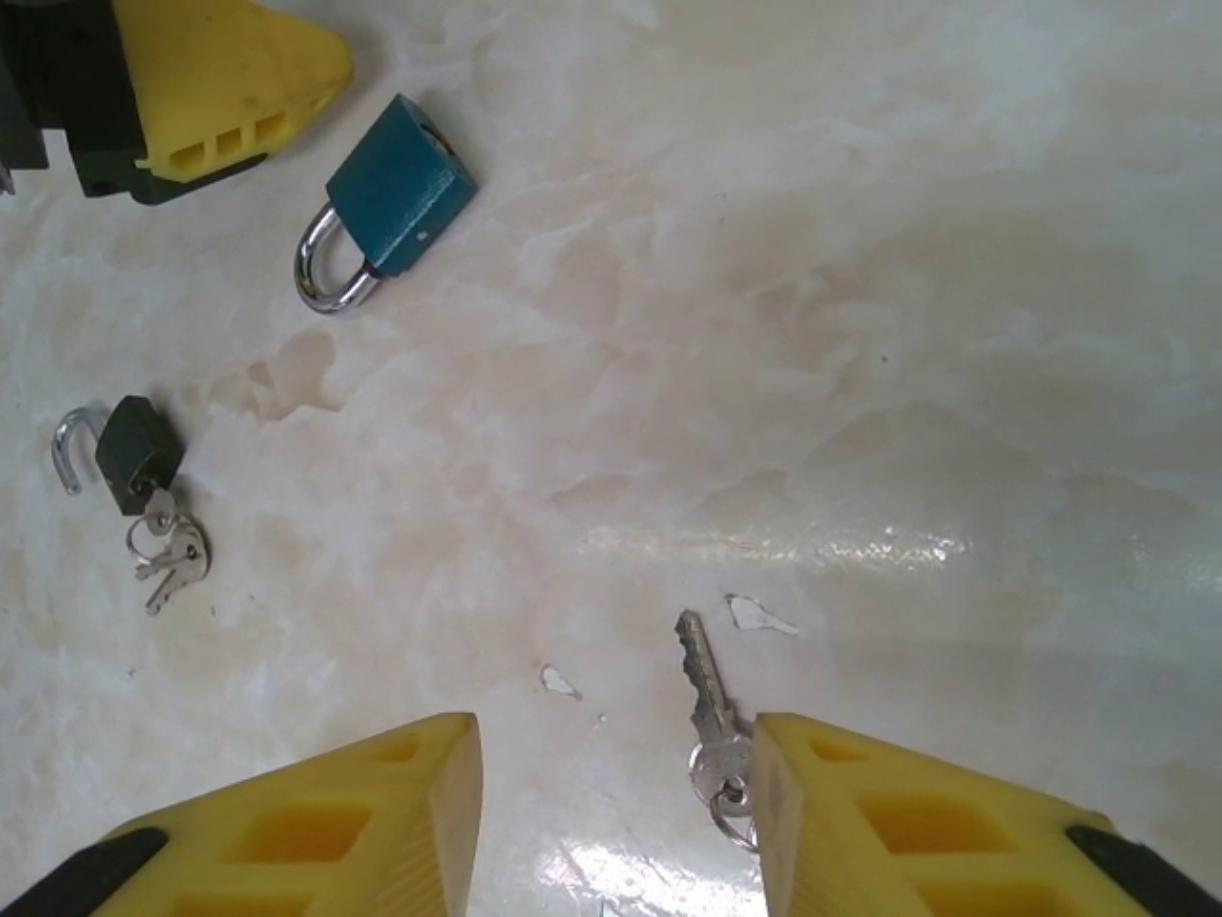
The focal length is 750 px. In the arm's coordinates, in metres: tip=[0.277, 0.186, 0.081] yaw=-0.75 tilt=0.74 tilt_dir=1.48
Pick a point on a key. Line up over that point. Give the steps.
Key: pixel (705, 688)
Spot straight below the gripper: (785, 670)
Gap right in the picture ≈ -0.018 m
Gap up in the picture ≈ -0.004 m
Picture right, in the arm's axes = (cos(yaw), sin(yaw)) = (cos(-0.75), sin(-0.75)) = (0.732, -0.682)
Picture up, in the arm's axes = (-sin(yaw), cos(yaw)) = (0.682, 0.732)
Move = gap right · picture right + gap up · picture up = -0.018 · (0.732, -0.682) + (-0.004) · (0.682, 0.732) = (-0.016, 0.009) m
New position = tip + move = (0.277, 0.186) + (-0.016, 0.009) = (0.261, 0.195) m
Length of the move = √((-0.016)² + 0.009²) = 0.018 m
Lined up to begin with (within 0.02 m)? 0.018 < 0.02, so yes
